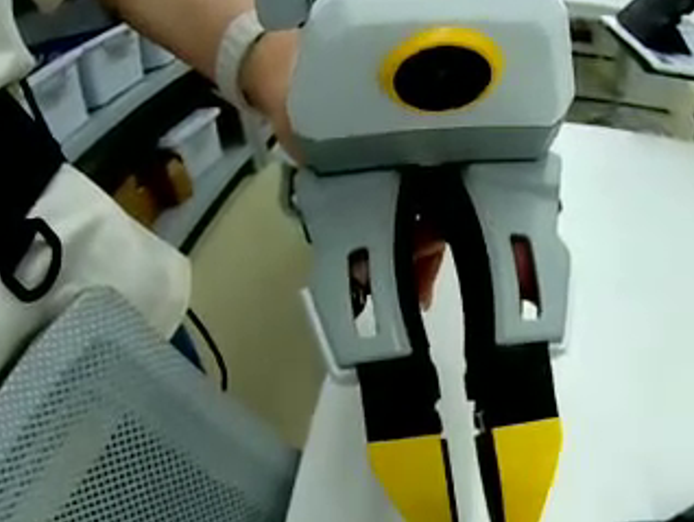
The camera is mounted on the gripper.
How big is the depth gap between the spot at pixel <609, 258> and the spot at pixel <361, 280>?
A: 0.046 metres B: 0.202 metres C: 0.096 metres
B
depth of the spot at pixel <559, 42>
A: 0.093 metres B: 0.299 metres C: 0.051 metres D: 0.166 metres
A
please estimate depth for the spot at pixel <577, 398>
A: 0.357 metres B: 0.251 metres
B
Compared with the spot at pixel <566, 1>, is the spot at pixel <500, 256> farther from the camera?
A: No B: Yes
A
Depth of the spot at pixel <537, 182> from the viewer?
A: 0.239 metres B: 0.737 metres C: 0.420 metres D: 0.136 metres
D
I'd like to know the distance between the spot at pixel <361, 280> and the spot at pixel <577, 398>.
A: 0.054 metres B: 0.366 metres C: 0.193 metres D: 0.102 metres
C
